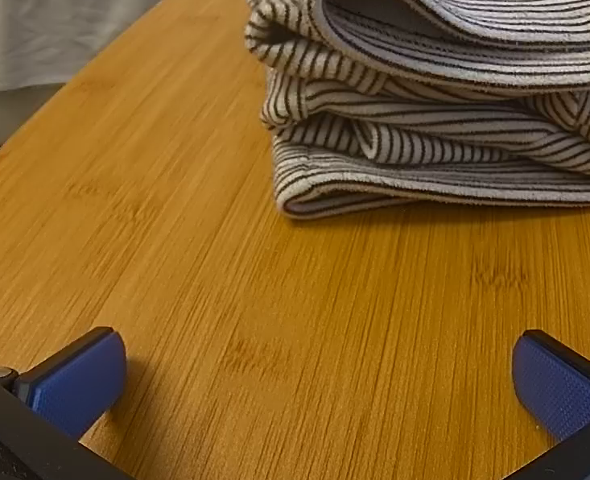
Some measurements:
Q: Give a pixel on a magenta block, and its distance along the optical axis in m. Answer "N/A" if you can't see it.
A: N/A
Q: How far is pixel column 390, row 294 from me, looking through this camera (m)? Roughly is fine.
A: Approx. 0.18m.
Q: Looking at this photo, is pixel column 188, row 328 or pixel column 290, row 104 farther from where the picture was taken?
A: Pixel column 290, row 104.
Q: Is a wooden table visible? Write 1 for yes and 0 for no.
A: 1
